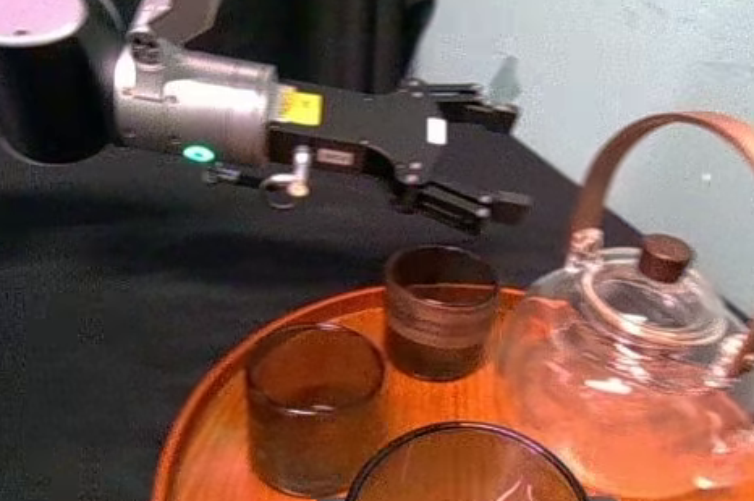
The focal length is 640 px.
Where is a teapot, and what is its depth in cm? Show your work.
Location: (628, 367)
Edge pixels: (630, 125), (678, 493)
Span in pixels = √((678 − 630)² + (493 − 125)²) = 371 px
Real span ≈ 18.6 cm
Depth = focal length × real span / span in pixels = 640 × 18.6 / 371 = 32.1 cm
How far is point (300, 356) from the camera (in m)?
0.332
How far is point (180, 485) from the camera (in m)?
0.306
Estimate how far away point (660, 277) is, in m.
0.318
